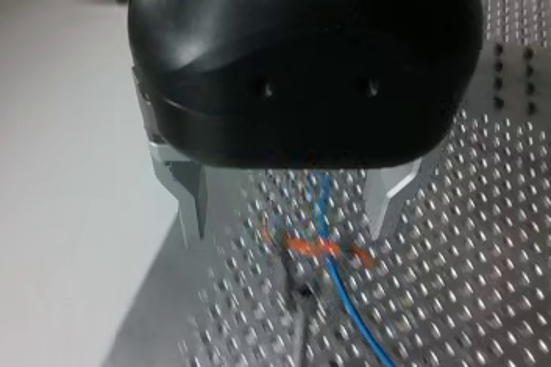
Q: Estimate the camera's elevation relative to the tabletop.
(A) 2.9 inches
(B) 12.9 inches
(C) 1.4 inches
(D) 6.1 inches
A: (B)
